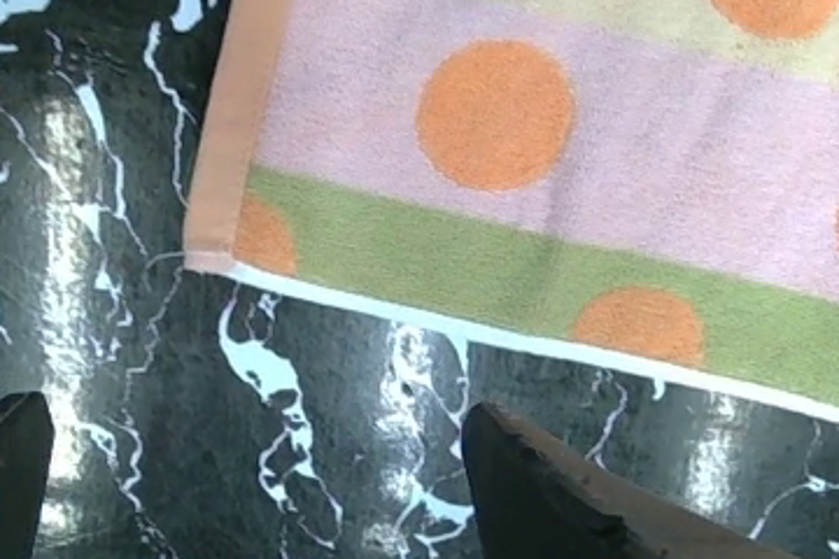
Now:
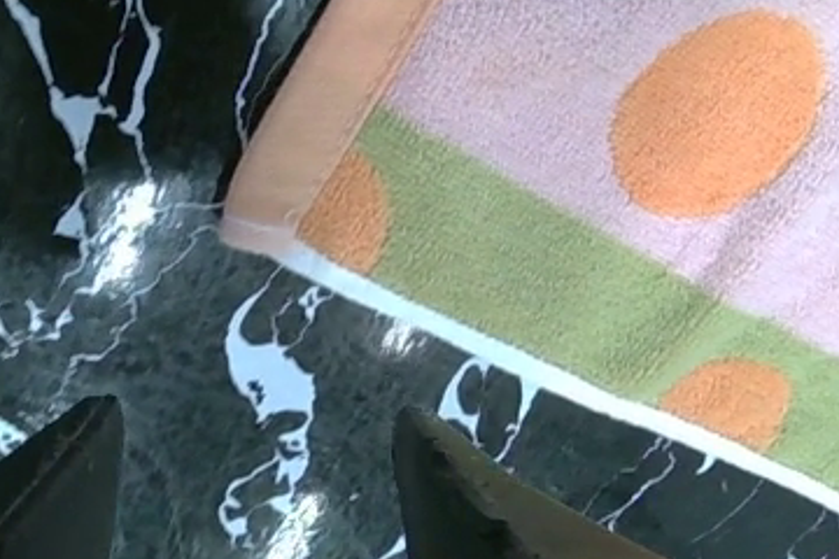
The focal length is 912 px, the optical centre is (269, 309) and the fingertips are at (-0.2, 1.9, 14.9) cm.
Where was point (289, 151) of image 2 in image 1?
[209, 204]
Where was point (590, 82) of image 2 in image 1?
[386, 116]
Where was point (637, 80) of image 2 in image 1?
[419, 106]
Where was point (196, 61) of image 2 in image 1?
[144, 168]
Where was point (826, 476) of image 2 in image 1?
[781, 382]
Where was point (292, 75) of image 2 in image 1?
[198, 161]
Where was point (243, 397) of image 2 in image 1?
[246, 383]
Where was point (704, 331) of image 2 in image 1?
[573, 269]
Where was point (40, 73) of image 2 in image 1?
[65, 196]
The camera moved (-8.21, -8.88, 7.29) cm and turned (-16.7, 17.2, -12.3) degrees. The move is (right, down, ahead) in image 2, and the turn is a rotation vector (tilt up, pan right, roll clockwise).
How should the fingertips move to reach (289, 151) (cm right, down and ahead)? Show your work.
Same point in image 1: (209, 204)
Lens distortion: small
Corrected for the turn = (209, 204) rotated by (16.7, -17.2, 12.3) degrees = (-38, -146)
Disparity in x = -38 - 289 = -327 px
Pixels from centre = -38 - 269 = -307 px
Depth = (focal length · move right - pixels from centre · move ahead) / disparity = (912 · (-8.21) - (-307) · 7.29) / (-327) = (-7487.52 - (-2238.03)) / (-327) = -5249.49 / (-327) = 16.1 cm
Right of the camera = (x - centre x) · depth / focal length = (289 - 269) · 16.1 / 912 = 0.4 cm
Down from the camera = (y - centre y) · depth / focal length = (151 - 309) · 16.1 / 912 = -2.8 cm
Offset = (right, down, depth) - fingertips = (0.4, -2.8, 16.1) - (-0.2, 1.9, 14.9) = (0.6, -4.7, 1.2) cm
Between the fingers? no
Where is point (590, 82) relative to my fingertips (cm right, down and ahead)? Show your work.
Same point in image 1: (386, 116)
Lens distortion: small
Corrected for the turn = (386, 116) rotated by (16.7, -17.2, 12.3) degrees = (182, -186)
Disparity in x = 182 - 590 = -408 px
Pixels from centre = 182 - 269 = -87 px
Depth = (focal length · move right - pixels from centre · move ahead) / disparity = (912 · (-8.21) - (-87) · 7.29) / (-408) = (-7487.52 - (-634.23)) / (-408) = -6853.29 / (-408) = 16.8 cm
Right of the camera = (x - centre x) · depth / focal length = (590 - 269) · 16.8 / 912 = 5.9 cm
Down from the camera = (y - centre y) · depth / focal length = (82 - 309) · 16.8 / 912 = -4.2 cm
Offset = (right, down, depth) - fingertips = (5.9, -4.2, 16.8) - (-0.2, 1.9, 14.9) = (6.1, -6.1, 1.9) cm
Between the fingers? no
